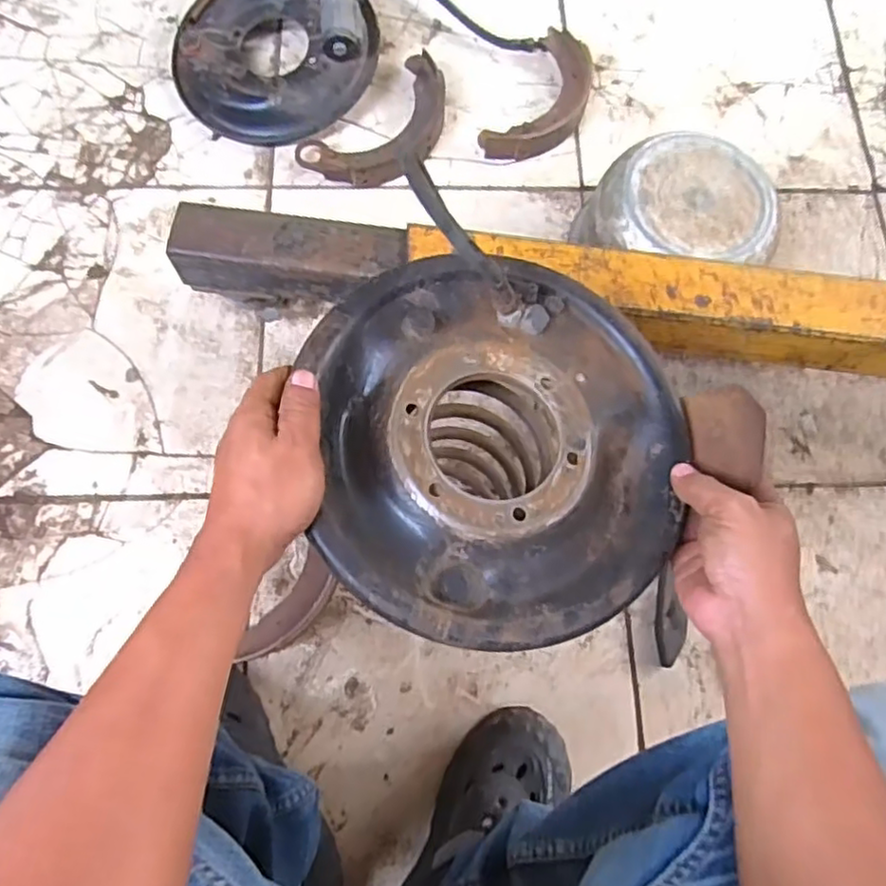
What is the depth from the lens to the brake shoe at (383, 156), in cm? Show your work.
Opposite edges: (302, 167), (435, 64)
Real size parallel to the image plane ~ 21.7 cm
Size in the image = sqrt((435 - 302)**2 + (167 - 64)**2) = 168 px
Focal length ~ 670 px
Distance = focal length * real size / size in the image = 670 * 21.7 / 168 = 86.5 cm
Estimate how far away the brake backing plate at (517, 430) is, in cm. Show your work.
Opposite edges: (502, 257), (502, 652)
Real size parallel to the image plane ~ 26.3 cm
Size in the image = 652 - 257 = 395 px
Distance = focal length * real size / size in the image = 670 * 26.3 / 395 = 44.6 cm
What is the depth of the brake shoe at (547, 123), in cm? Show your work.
Opposite edges: (569, 32), (486, 158)
Real size parallel to the image plane ~ 20.2 cm
Size in the image = sqrt((569 - 486)**2 + (158 - 32)**2) = 151 px
Distance = focal length * real size / size in the image = 670 * 20.2 / 151 = 89.6 cm
